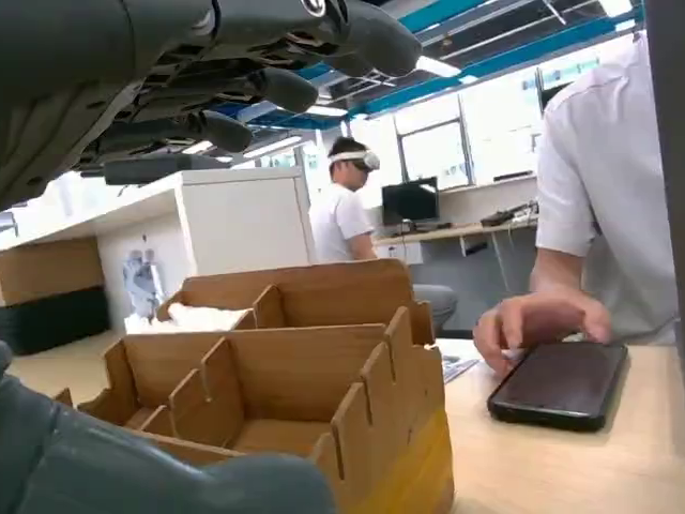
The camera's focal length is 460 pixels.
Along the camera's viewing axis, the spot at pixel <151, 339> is 30.6 centimetres out.
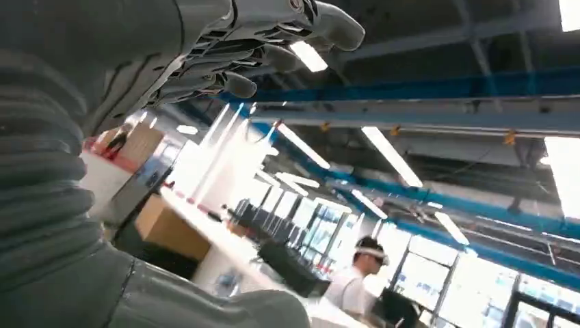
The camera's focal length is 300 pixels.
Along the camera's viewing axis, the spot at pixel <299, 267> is 57.8 centimetres out.
